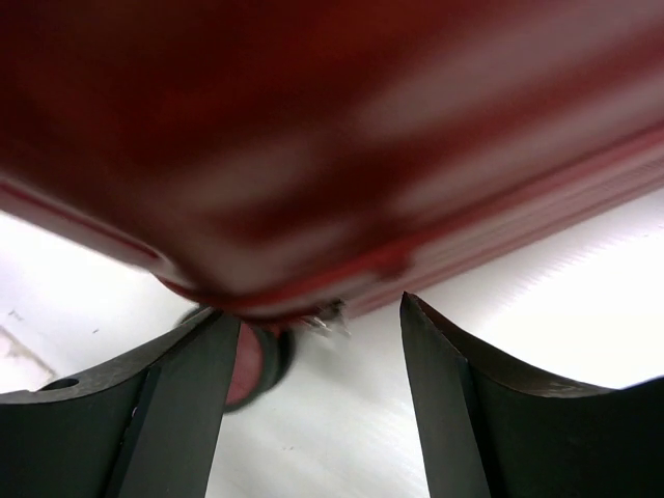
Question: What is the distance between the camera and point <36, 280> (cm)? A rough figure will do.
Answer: Roughly 30 cm.

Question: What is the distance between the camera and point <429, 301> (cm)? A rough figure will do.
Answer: Roughly 23 cm.

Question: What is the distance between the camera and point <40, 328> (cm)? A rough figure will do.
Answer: Roughly 28 cm.

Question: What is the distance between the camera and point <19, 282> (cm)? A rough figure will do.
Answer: Roughly 30 cm.

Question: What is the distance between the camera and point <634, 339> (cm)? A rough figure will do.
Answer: Roughly 20 cm.

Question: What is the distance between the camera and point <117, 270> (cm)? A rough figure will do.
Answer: Roughly 28 cm.

